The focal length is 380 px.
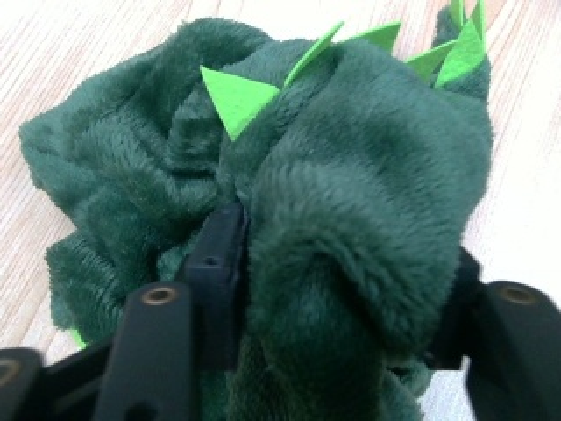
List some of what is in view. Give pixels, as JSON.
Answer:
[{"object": "plush toy", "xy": [318, 176]}]

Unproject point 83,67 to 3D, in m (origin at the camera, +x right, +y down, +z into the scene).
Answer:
(-0.090, -0.065, 0.172)

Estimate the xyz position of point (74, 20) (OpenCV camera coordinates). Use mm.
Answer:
(-97, -89, 176)

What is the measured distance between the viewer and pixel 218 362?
0.243 ft

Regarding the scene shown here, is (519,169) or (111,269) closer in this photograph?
(111,269)

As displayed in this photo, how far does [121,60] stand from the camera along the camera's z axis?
6.81 inches

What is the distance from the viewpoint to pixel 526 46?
0.586ft

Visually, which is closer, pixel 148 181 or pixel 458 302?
pixel 458 302

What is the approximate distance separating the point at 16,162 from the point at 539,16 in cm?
25.0

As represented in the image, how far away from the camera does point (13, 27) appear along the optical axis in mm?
175

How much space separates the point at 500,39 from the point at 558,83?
0.109 ft

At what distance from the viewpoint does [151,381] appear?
0.164 ft

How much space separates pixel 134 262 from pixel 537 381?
9.9 centimetres

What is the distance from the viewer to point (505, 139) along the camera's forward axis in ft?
0.559

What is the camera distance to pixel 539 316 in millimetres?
64

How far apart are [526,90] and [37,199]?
224 millimetres

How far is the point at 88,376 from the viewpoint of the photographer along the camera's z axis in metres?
0.065

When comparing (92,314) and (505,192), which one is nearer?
(92,314)
